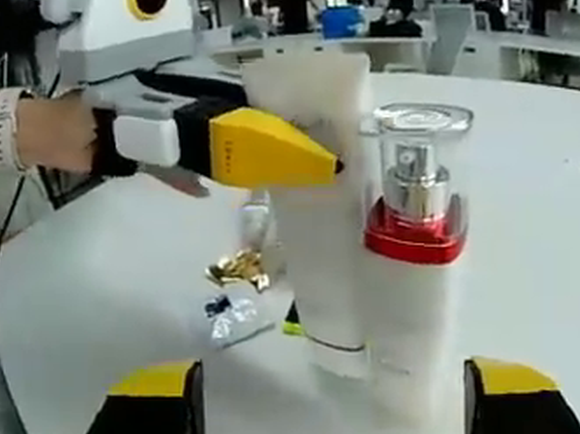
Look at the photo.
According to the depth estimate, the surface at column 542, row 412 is 64mm from the camera.
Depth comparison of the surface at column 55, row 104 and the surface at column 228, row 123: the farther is the surface at column 55, row 104.
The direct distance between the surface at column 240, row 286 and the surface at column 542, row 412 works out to 270mm.
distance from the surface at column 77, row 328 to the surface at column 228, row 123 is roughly 281mm
